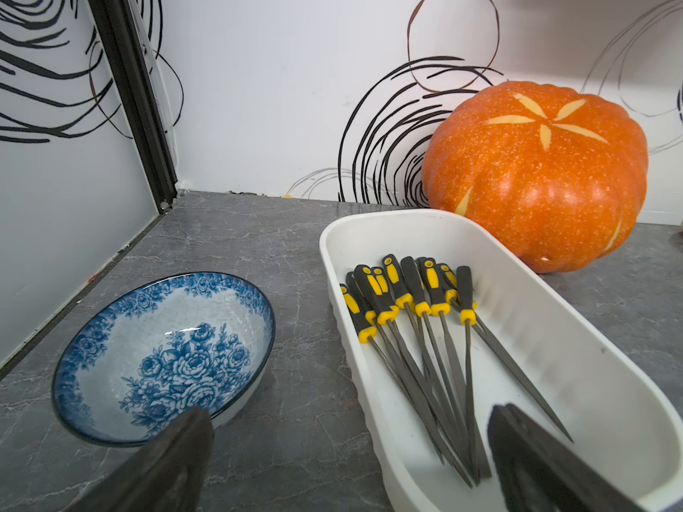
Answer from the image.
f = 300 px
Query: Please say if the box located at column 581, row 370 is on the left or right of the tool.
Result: right
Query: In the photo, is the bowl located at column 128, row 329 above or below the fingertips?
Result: above
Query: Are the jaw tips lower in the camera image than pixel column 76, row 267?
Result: yes
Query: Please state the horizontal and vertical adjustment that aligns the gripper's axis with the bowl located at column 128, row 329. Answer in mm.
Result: left by 152 mm, down by 51 mm
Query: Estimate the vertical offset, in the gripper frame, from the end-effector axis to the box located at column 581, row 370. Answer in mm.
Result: down by 76 mm
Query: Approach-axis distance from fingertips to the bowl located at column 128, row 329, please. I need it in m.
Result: about 0.098 m
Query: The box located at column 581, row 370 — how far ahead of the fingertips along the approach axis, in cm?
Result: about 8.6 cm
